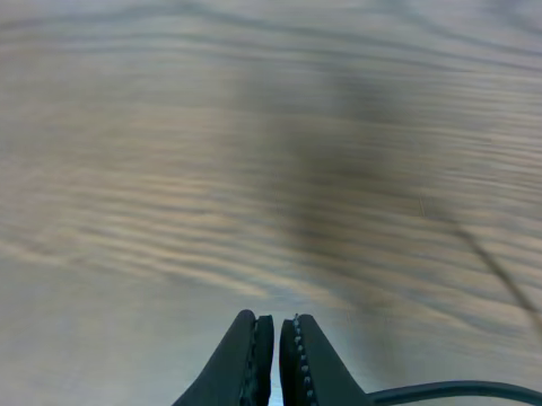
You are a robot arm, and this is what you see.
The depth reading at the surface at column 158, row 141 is 306 millimetres.
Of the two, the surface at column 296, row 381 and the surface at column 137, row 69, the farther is the surface at column 137, row 69.
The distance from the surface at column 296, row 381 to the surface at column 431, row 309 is 193 millimetres.
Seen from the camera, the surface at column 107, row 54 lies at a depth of 340 millimetres.
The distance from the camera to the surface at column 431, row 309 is 239 millimetres.
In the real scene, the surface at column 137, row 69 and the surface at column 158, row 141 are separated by 78 millimetres, point to point.
